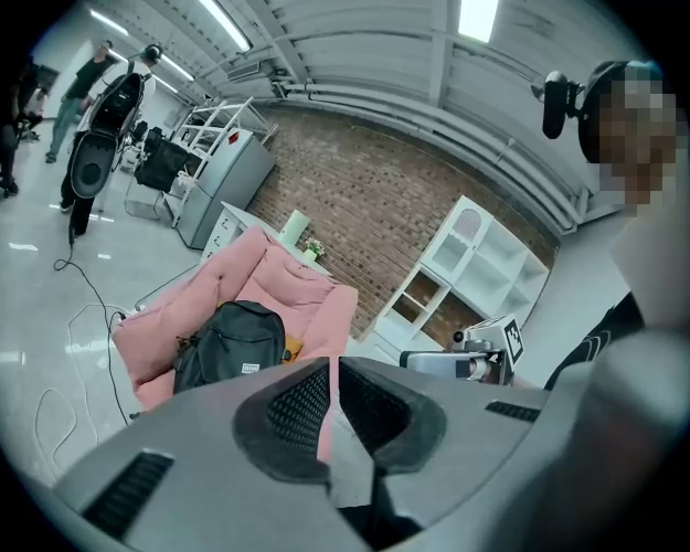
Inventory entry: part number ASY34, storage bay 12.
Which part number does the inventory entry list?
ASY34

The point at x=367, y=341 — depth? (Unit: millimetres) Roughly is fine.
894

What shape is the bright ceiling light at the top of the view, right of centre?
It is roughly rectangular.

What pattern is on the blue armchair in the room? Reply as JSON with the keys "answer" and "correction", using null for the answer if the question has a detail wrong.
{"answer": null, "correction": "The armchair is pink, not blue, and it looks plain."}

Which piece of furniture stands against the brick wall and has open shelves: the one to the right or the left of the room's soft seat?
The one to the right

